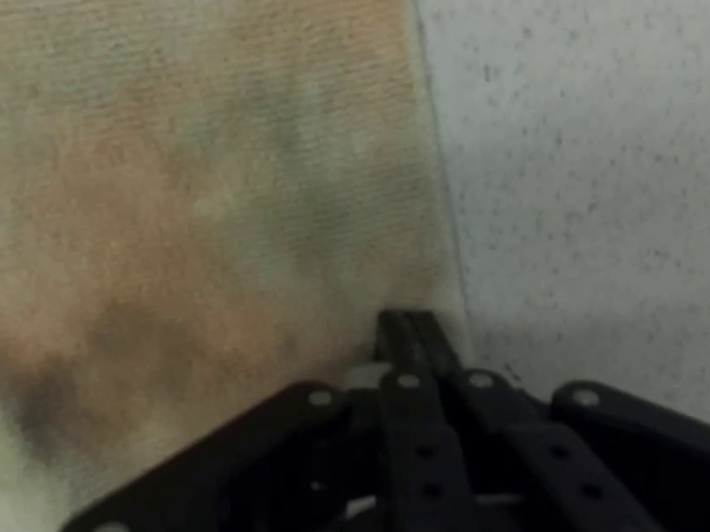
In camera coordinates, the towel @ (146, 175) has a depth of 0.140 m.
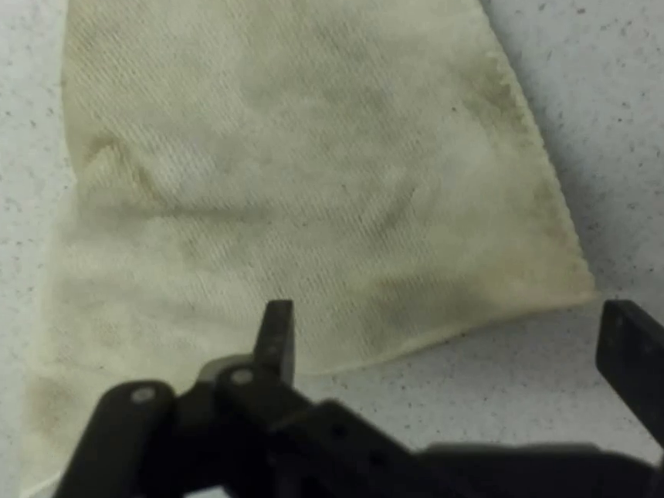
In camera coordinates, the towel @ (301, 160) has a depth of 0.216 m.
